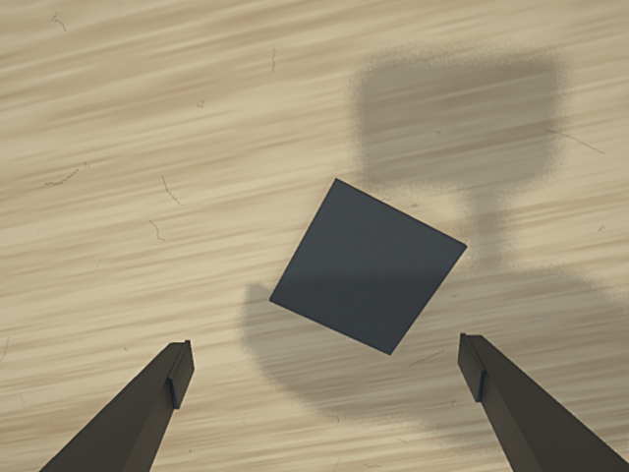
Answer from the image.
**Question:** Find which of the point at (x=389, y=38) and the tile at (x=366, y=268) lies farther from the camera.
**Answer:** the tile at (x=366, y=268)

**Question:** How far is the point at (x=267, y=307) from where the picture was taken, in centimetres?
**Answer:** 18.5 centimetres

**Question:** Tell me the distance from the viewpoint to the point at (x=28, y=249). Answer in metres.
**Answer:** 0.176 metres

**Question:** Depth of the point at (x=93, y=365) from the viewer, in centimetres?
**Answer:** 19.7 centimetres

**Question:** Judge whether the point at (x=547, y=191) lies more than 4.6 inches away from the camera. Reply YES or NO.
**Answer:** YES

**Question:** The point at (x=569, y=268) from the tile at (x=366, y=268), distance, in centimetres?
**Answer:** 8.0 centimetres

